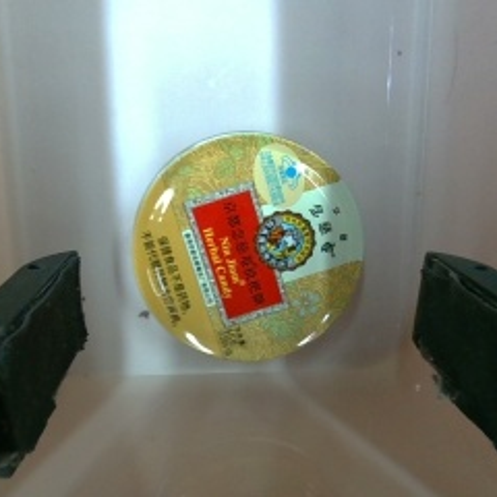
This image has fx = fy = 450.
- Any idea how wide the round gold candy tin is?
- 6.8 cm
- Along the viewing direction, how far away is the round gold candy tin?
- 13.3 cm
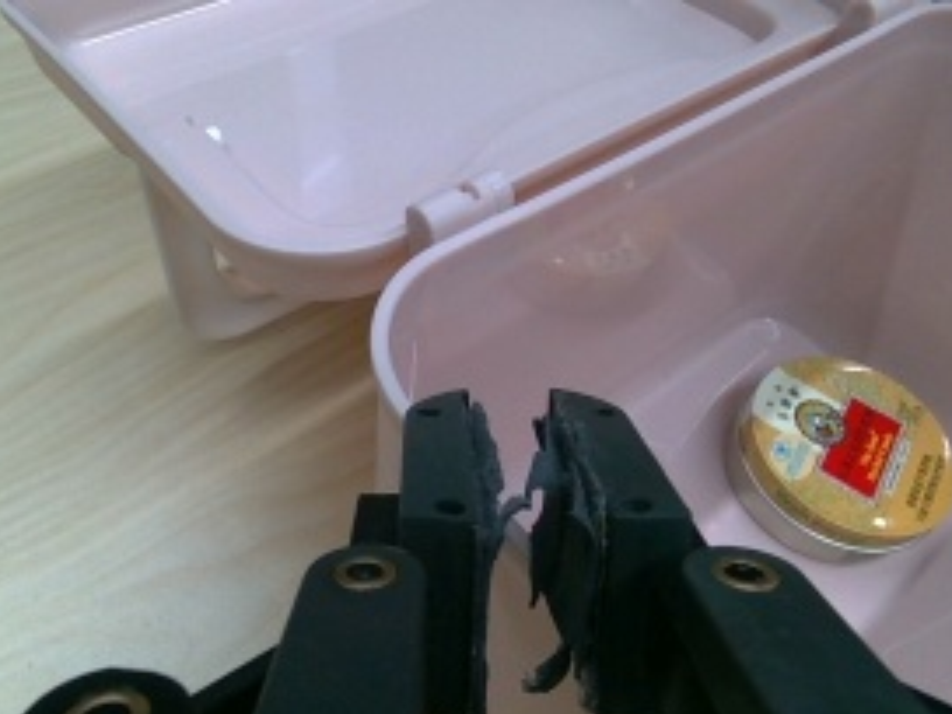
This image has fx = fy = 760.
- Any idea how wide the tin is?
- 6.9 cm
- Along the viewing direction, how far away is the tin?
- 24.4 cm
